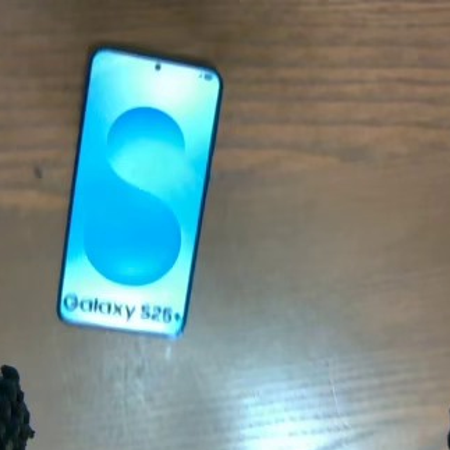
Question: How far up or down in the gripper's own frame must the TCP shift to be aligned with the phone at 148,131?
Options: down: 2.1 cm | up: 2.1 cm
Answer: up: 2.1 cm

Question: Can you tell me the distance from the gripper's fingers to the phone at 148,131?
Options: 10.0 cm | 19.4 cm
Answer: 19.4 cm

